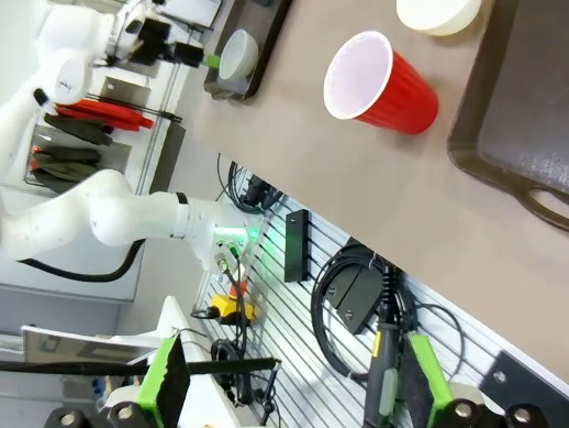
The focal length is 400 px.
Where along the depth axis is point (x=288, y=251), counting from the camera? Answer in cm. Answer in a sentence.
Point (x=288, y=251) appears at a camera distance of 83.3 cm.
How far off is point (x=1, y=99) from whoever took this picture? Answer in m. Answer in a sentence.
Looking through the camera, point (x=1, y=99) is about 3.006 m away.
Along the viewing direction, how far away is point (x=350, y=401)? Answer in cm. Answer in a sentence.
From the lens, point (x=350, y=401) is about 63.7 cm away.
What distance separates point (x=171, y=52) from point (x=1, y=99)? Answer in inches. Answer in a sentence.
The distance separating point (x=171, y=52) and point (x=1, y=99) is roughly 137.0 in.
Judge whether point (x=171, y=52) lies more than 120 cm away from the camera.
nope
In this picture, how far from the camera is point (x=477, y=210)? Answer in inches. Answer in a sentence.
Point (x=477, y=210) has a depth from the camera of 14.5 in.
